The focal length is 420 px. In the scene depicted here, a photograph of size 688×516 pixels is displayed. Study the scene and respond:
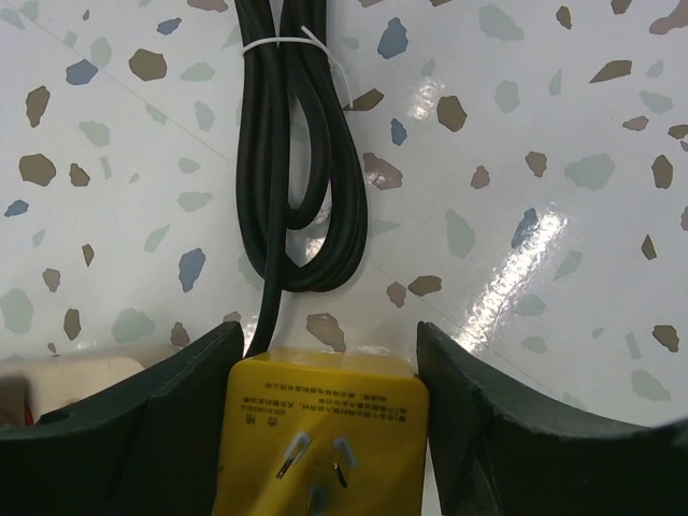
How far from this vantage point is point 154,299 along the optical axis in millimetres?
186

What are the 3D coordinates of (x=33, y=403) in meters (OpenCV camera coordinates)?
(-0.120, 0.054, 0.156)

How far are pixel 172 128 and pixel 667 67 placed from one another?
0.215 m

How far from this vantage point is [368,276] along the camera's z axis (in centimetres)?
17.9

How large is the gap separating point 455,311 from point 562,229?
56 mm

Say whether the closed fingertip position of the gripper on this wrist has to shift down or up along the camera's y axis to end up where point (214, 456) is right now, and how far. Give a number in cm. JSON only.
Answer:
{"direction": "down", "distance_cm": 2.8}

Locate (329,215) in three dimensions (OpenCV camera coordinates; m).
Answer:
(-0.009, -0.020, 0.181)

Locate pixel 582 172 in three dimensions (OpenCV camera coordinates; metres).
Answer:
(0.097, -0.037, 0.174)

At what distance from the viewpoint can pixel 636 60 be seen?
0.575 ft

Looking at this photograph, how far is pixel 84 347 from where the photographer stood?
187 mm

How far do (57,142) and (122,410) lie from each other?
17.4cm

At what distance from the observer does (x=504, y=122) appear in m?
0.178

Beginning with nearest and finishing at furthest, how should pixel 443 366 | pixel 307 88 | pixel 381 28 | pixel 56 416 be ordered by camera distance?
pixel 56 416
pixel 443 366
pixel 307 88
pixel 381 28

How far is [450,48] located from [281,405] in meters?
0.161

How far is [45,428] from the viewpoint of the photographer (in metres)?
0.062

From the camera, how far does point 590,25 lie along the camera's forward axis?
0.582 feet

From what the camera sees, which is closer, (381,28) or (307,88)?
(307,88)

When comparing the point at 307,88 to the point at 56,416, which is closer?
the point at 56,416

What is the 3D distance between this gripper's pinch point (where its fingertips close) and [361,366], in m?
0.019

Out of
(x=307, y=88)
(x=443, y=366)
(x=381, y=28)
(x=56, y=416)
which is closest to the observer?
(x=56, y=416)

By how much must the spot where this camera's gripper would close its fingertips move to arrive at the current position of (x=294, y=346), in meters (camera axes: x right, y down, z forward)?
(-0.016, 0.012, 0.030)

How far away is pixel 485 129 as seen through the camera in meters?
0.179

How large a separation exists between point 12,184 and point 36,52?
6.4 centimetres

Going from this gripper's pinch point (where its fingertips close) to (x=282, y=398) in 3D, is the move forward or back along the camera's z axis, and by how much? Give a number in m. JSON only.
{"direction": "back", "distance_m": 0.026}

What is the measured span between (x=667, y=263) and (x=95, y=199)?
250 mm

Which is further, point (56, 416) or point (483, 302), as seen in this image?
point (483, 302)

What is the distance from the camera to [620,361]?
0.556 feet
